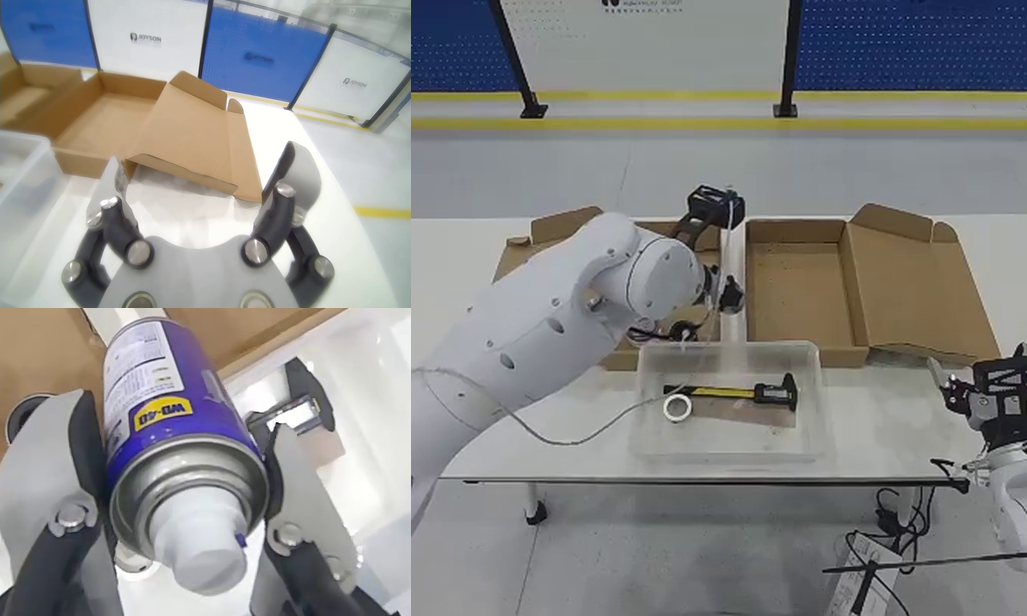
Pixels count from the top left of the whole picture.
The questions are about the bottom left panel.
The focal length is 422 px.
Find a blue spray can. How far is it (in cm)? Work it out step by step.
Pixel: (175, 443)
Endpoints: (106, 461), (259, 451)
Span in the image = √((259 - 106)² + (461 - 451)²) = 153 px
Actual span ≈ 4.1 cm
Distance from the camera = focal length · actual span / span in the image = 422 · 4.1 / 153 = 11.3 cm
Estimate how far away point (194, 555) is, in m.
0.095
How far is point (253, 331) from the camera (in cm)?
35.6
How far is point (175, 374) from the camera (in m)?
0.130
